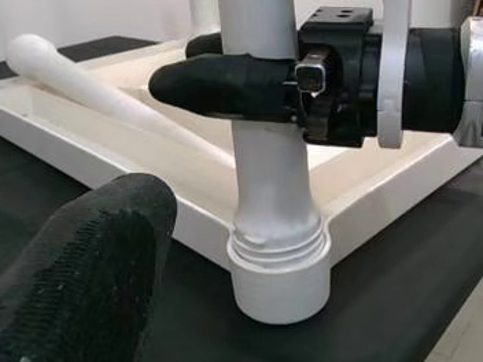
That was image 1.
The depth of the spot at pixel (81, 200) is 8.7 cm.
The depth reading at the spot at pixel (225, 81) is 23.3 cm.
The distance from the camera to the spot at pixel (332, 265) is 32.5 cm.
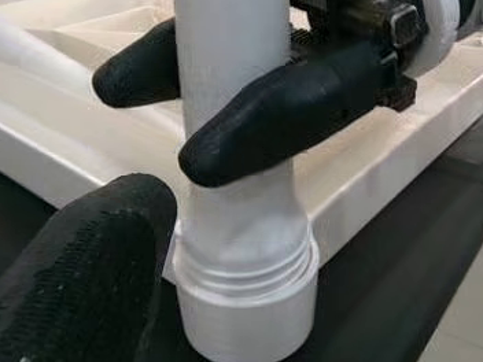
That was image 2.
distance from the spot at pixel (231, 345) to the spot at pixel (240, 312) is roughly 1.8 cm
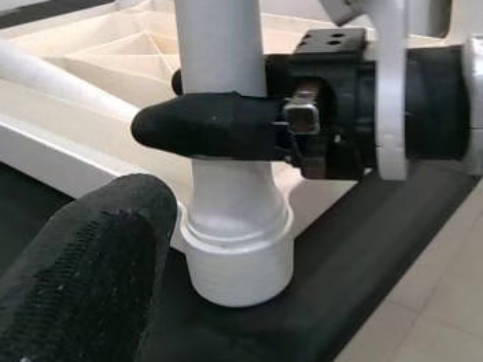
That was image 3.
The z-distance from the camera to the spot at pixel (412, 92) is 20.3 cm.
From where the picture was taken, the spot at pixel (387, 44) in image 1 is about 21.5 cm away.
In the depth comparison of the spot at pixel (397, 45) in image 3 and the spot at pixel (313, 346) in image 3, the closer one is the spot at pixel (397, 45) in image 3.
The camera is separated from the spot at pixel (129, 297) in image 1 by 8.2 cm.
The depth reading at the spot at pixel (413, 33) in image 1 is 22.4 cm.
